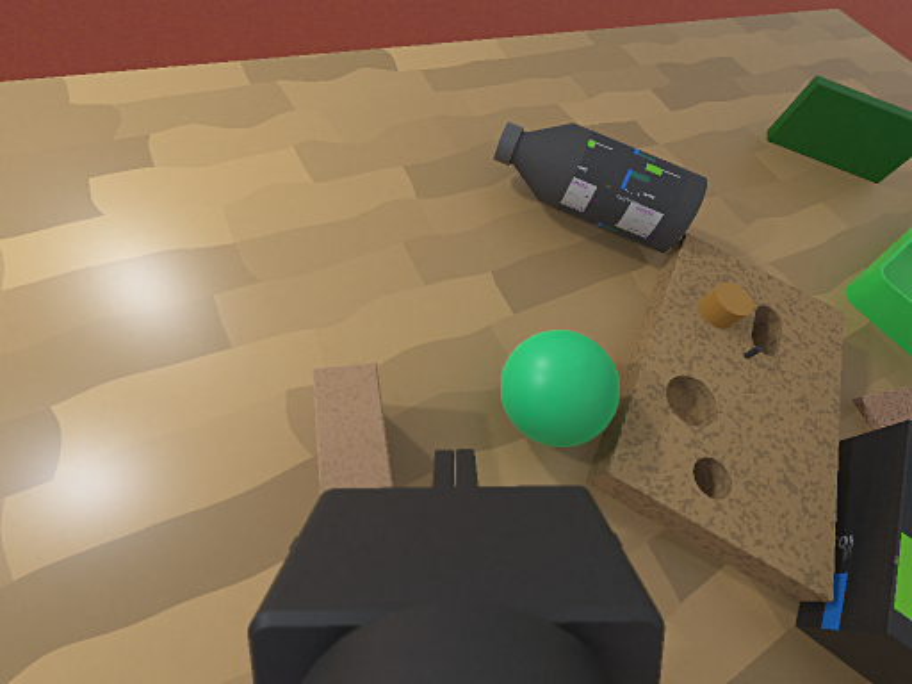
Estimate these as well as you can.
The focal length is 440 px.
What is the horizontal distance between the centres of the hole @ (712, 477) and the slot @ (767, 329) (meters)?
0.131
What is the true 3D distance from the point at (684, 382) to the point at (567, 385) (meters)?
0.116
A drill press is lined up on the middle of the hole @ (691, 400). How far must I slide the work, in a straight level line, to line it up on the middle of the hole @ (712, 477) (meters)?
0.047
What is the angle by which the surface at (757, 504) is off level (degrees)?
0
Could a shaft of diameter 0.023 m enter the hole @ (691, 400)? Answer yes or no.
yes
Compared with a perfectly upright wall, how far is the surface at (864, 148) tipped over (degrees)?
0
